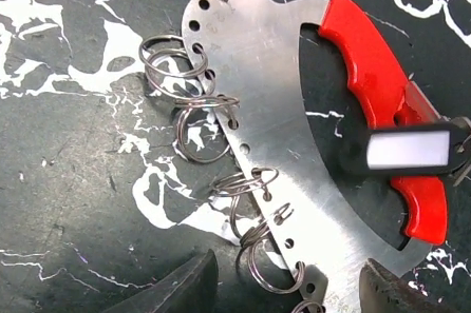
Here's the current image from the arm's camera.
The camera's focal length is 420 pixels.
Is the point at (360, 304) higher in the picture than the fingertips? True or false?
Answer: false
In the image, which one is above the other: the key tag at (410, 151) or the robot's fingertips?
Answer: the key tag at (410, 151)
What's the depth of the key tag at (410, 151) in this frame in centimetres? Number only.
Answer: 15.0
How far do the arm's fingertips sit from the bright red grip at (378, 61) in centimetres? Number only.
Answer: 10.0
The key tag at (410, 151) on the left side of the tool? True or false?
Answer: false
